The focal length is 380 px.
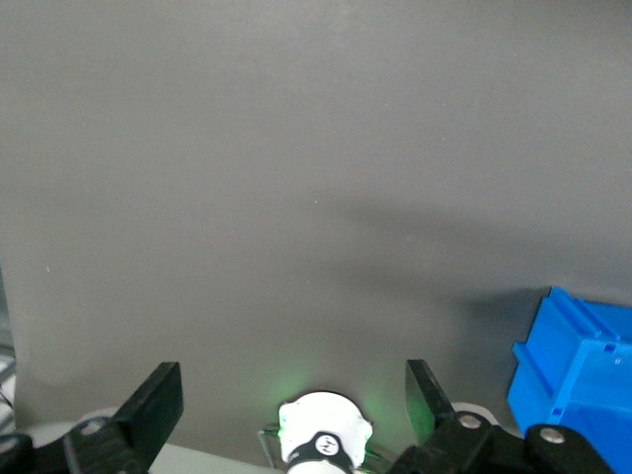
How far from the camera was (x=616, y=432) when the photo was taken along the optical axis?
0.649m

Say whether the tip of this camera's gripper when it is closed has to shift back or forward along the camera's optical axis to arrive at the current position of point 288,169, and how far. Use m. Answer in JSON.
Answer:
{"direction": "forward", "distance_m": 0.433}

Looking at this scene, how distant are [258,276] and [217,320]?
129 millimetres

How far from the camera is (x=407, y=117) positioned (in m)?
0.549

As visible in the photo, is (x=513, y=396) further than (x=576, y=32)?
Yes

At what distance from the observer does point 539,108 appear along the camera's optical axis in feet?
1.724

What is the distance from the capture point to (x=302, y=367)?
0.737 metres

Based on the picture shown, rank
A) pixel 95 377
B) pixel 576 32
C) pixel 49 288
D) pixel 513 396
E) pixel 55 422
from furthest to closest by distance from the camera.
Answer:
pixel 55 422
pixel 95 377
pixel 49 288
pixel 513 396
pixel 576 32

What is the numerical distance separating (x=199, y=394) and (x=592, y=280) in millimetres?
755

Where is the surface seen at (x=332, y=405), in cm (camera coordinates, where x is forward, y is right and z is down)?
(72.7, 2.5, 31.3)

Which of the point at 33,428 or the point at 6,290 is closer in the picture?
the point at 6,290

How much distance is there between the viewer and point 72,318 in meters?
0.756

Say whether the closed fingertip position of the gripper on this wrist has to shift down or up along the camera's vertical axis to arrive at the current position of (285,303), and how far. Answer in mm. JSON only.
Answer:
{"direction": "down", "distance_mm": 50}

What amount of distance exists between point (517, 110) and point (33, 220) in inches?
32.29

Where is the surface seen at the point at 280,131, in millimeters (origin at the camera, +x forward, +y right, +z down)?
(577, -58, -165)

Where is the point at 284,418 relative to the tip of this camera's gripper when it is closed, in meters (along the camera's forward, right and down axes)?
(0.576, -0.056, 0.282)

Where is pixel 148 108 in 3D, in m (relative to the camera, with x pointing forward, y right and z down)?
(0.586, -0.263, -0.205)

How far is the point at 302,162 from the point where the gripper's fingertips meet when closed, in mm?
464

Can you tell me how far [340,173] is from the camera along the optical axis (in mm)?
590

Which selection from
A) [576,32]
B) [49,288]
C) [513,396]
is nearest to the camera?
[576,32]

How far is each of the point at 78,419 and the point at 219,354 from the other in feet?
1.372

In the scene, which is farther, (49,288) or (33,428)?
(33,428)

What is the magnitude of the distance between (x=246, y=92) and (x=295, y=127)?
88 mm

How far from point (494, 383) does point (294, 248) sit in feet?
1.463

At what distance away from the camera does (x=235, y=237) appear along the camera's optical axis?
0.650 metres

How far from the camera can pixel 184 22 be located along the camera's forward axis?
1.756 ft

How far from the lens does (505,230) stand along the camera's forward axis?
595mm
